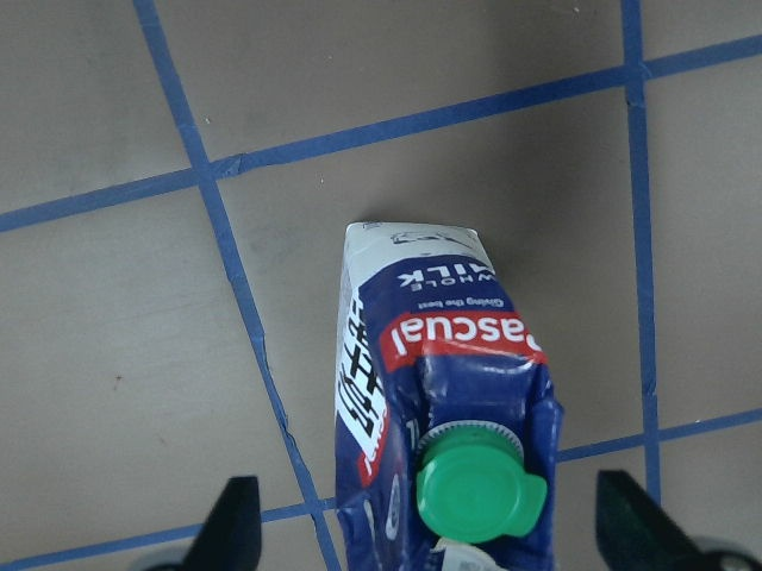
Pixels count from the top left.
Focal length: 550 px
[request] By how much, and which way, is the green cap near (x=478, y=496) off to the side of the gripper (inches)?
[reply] Right by 0.5 inches
